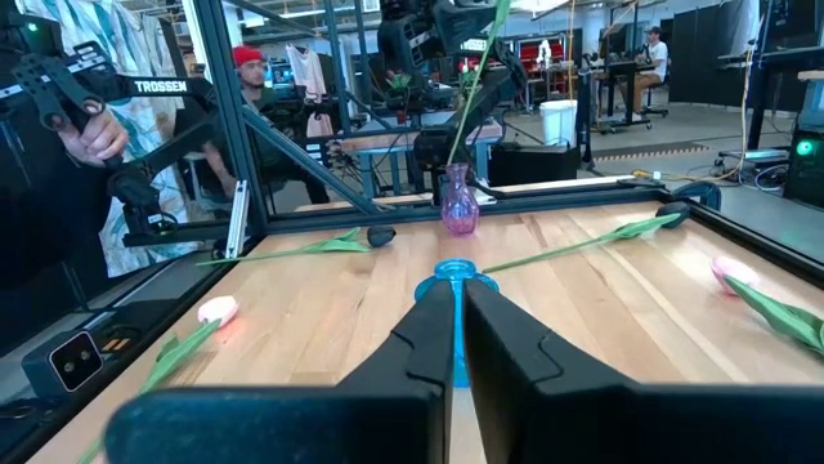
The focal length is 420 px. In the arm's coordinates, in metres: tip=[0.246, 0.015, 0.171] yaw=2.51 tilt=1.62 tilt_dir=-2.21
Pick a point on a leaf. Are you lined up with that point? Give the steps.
Leaf: pixel (793, 322)
Where the gripper would land, going straight down: below the image
Error right in the image ≈ 0.305 m
Error up in the image ≈ 0.215 m
Image right, in the arm's axes = (cos(yaw), sin(yaw)) = (cos(2.51), sin(2.51)) = (-0.807, 0.590)
Image up, in the arm's axes = (-sin(yaw), cos(yaw)) = (-0.590, -0.807)
Move = error right × image right + error up × image up = 0.305 × (-0.807, 0.590) + 0.215 × (-0.590, -0.807) = (-0.373, 0.006) m
Goal = tip + move = (0.246, 0.015) + (-0.373, 0.006) = (-0.127, 0.021) m
Length of the move = √((-0.373)² + 0.006²) = 0.373 m
Lined up (within 0.02 m)? 0.373 ≥ 0.02, so no
